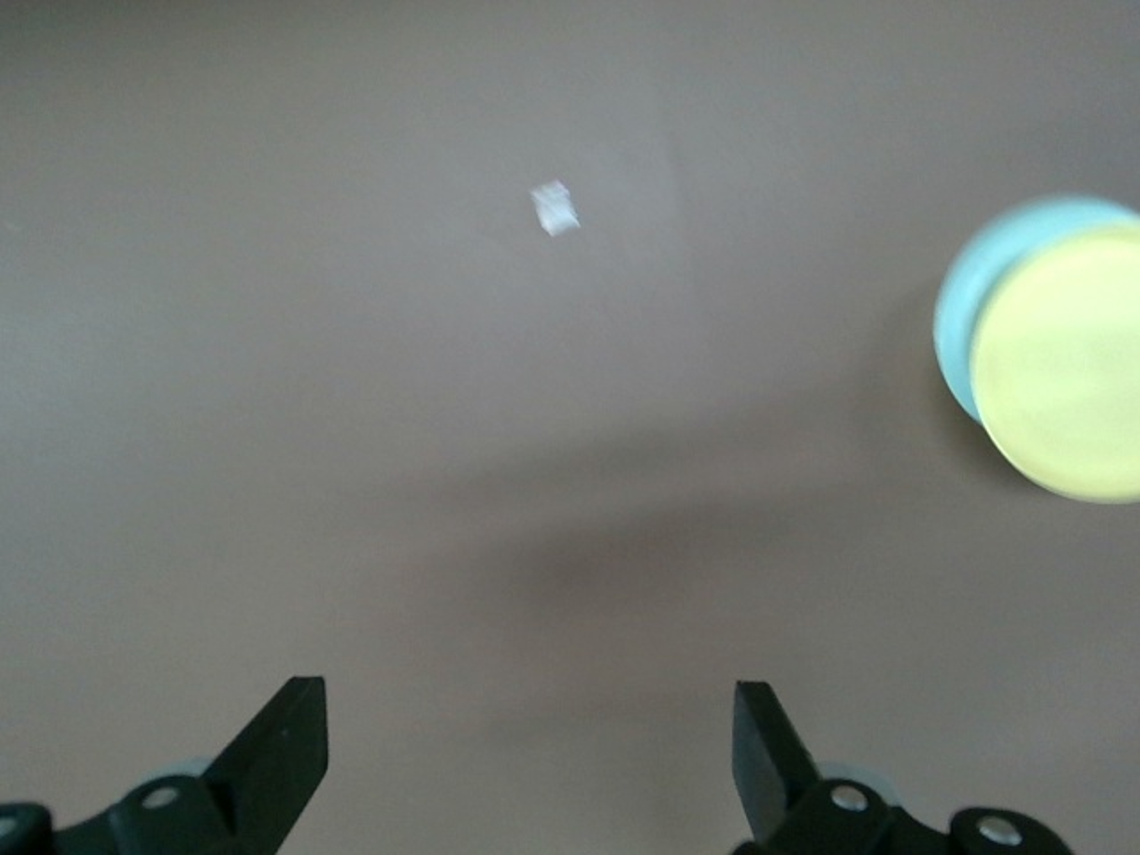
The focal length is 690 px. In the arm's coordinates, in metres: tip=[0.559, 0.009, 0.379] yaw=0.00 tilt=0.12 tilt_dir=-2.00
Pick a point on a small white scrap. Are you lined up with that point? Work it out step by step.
Small white scrap: at (554, 207)
Where the gripper would land: (587, 416)
Gap right in the image ≈ -0.022 m
Gap up in the image ≈ 0.157 m
Image right, in the arm's axes = (cos(yaw), sin(yaw)) = (cos(0.00), sin(0.00)) = (1.000, 0.000)
Image up, in the arm's axes = (-sin(yaw), cos(yaw)) = (0.000, 1.000)
Move = gap right × image right + gap up × image up = -0.022 × (1.000, 0.000) + 0.157 × (0.000, 1.000) = (-0.022, 0.157) m
Goal = tip + move = (0.559, 0.009) + (-0.022, 0.157) = (0.537, 0.166) m
Length of the move = √((-0.022)² + 0.157²) = 0.159 m
Lined up (within 0.02 m)? 0.159 ≥ 0.02, so no
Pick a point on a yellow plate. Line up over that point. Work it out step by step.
Yellow plate: at (1067, 366)
Where the gripper would land: (587, 416)
Gap right in the image ≈ 0.295 m
Gap up in the image ≈ 0.048 m
Image right, in the arm's axes = (cos(yaw), sin(yaw)) = (cos(0.00), sin(0.00)) = (1.000, 0.000)
Image up, in the arm's axes = (-sin(yaw), cos(yaw)) = (0.000, 1.000)
Move = gap right × image right + gap up × image up = 0.295 × (1.000, 0.000) + 0.048 × (0.000, 1.000) = (0.295, 0.048) m
Goal = tip + move = (0.559, 0.009) + (0.295, 0.048) = (0.854, 0.057) m
Length of the move = √(0.295² + 0.048²) = 0.299 m
Already lined up (within 0.02 m)? 0.299 ≥ 0.02, so no
